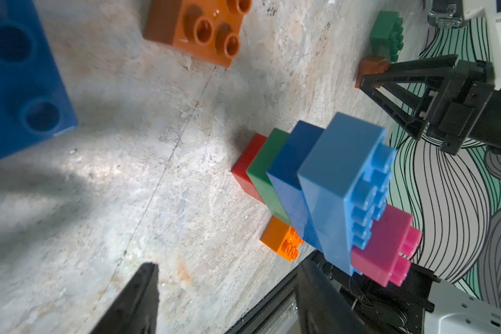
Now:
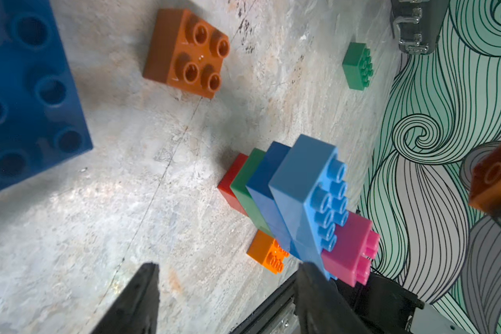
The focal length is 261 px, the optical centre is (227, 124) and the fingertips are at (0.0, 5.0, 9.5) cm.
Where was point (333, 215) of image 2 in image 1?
[372, 211]
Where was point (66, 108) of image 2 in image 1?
[34, 70]
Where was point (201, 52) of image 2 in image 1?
[216, 5]
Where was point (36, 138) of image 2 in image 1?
out of view
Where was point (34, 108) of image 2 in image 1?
out of view
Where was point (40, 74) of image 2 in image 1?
out of view
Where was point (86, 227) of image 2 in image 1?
[79, 218]
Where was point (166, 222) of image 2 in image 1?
[173, 210]
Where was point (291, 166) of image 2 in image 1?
[327, 153]
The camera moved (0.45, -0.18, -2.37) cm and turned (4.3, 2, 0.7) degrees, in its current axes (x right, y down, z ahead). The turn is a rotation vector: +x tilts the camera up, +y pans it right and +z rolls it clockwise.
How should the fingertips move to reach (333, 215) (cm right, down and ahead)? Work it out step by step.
Same point in image 1: (372, 211)
Lens distortion: small
With the camera's turn undone = (372, 211) rotated by (-4.3, -2, -0.7) degrees = (365, 230)
Shift in x = 365 - 333 = 32 px
Pixels from centre = 365 - 227 = 138 px
Depth = (focal length × move right - pixels from centre × move ahead) / shift = (261 × 0.45 - 138 × (-2.37)) / 32 = (117.45 - (-327.06)) / 32 = 444.51 / 32 = 13.9 cm
Right of the camera ≈ 5.6 cm
Down from the camera ≈ 4.6 cm
Offset = (right, down, depth) - fingertips = (5.6, 4.6, 13.9) - (0.0, 5.0, 9.5) = (5.6, -0.4, 4.4) cm
Between the fingers? no
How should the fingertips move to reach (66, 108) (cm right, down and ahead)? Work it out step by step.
Same point in image 1: (34, 70)
Lens distortion: small
With the camera's turn undone = (34, 70) rotated by (-4.3, -2, -0.7) degrees = (22, 91)
Shift in x = 22 - 66 = -44 px
Pixels from centre = 22 - 227 = -205 px
Depth = (focal length × move right - pixels from centre × move ahead) / shift = (261 × 0.45 - (-205) × (-2.37)) / (-44) = (117.45 - 485.85) / (-44) = -368.4 / (-44) = 8.4 cm
Right of the camera = (x - centre x) × depth / focal length = (66 - 227) × 8.4 / 261 = -5.2 cm
Down from the camera = (y - centre y) × depth / focal length = (108 - 124) × 8.4 / 261 = -0.5 cm
Offset = (right, down, depth) - fingertips = (-5.2, -0.5, 8.4) - (0.0, 5.0, 9.5) = (-5.2, -5.5, -1.1) cm
Between the fingers? no
